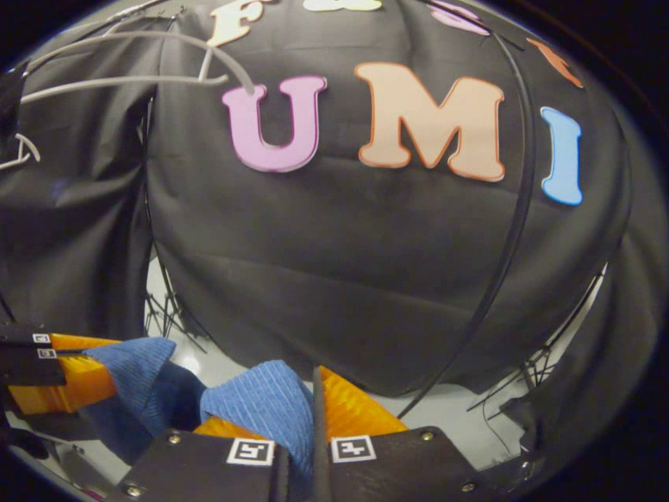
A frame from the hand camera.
Checking the spot at pixel [204, 327] against the spot at pixel [326, 85], the one with less depth is the spot at pixel [326, 85].
From where the picture was taken, the spot at pixel [225, 323] is about 82 centimeters away.
Looking through the camera, the spot at pixel [89, 291] is about 47 centimeters away.
In this photo, of the spot at pixel [260, 103] and the spot at pixel [393, 372], the more distant one is the spot at pixel [393, 372].
The photo places the spot at pixel [339, 296] at a depth of 67 centimeters.
